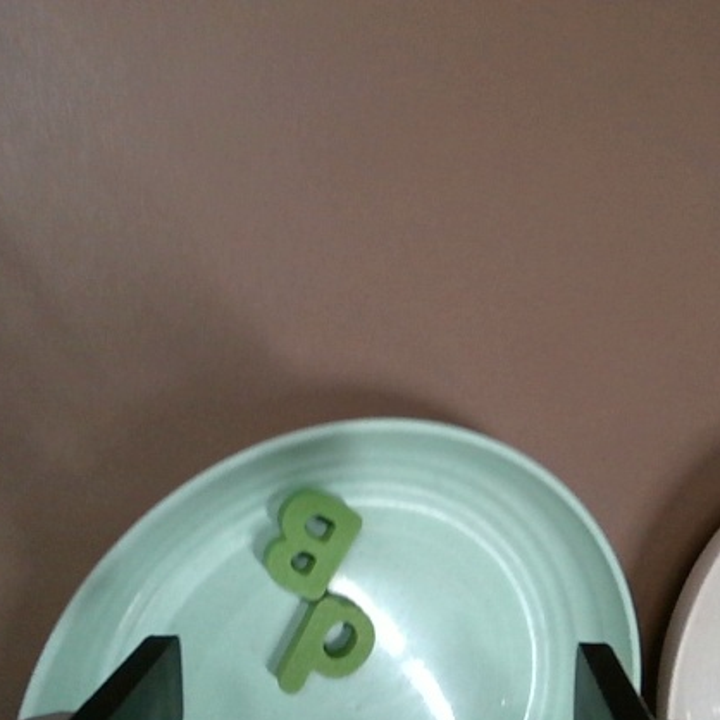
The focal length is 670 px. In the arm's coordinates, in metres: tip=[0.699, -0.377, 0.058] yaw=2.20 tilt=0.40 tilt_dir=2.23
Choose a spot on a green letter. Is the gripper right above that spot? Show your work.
Green letter: pixel (310, 653)
Where the gripper would land: (327, 607)
Offset right in the picture ≈ -0.006 m
Offset up in the picture ≈ -0.013 m
Picture right, in the arm's axes = (cos(yaw), sin(yaw)) = (cos(2.20), sin(2.20)) = (-0.589, 0.808)
Picture up, in the arm's axes = (-sin(yaw), cos(yaw)) = (-0.808, -0.589)
Move = offset right * picture right + offset up * picture up = -0.006 * (-0.589, 0.808) + (-0.013) * (-0.808, -0.589) = (0.014, 0.003) m
Target = tip + move = (0.699, -0.377) + (0.014, 0.003) = (0.713, -0.374) m
Length of the move = sqrt(0.014^2 + 0.003^2) = 0.014 m
Lined up (within 0.02 m)? 0.014 < 0.02, so yes
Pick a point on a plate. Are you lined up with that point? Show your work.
Plate: pixel (479, 572)
Where the gripper would land: (327, 607)
Offset right in the picture ≈ 0.057 m
Offset up in the picture ≈ 0.003 m
Picture right, in the arm's axes = (cos(yaw), sin(yaw)) = (cos(2.20), sin(2.20)) = (-0.589, 0.808)
Picture up, in the arm's axes = (-sin(yaw), cos(yaw)) = (-0.808, -0.589)
Move = offset right * picture right + offset up * picture up = 0.057 * (-0.589, 0.808) + 0.003 * (-0.808, -0.589) = (-0.036, 0.044) m
Target = tip + move = (0.699, -0.377) + (-0.036, 0.044) = (0.663, -0.333) m
Length of the move = sqrt((-0.036)^2 + 0.044^2) = 0.057 m
Lined up (within 0.02 m)? 0.057 >= 0.02, so no
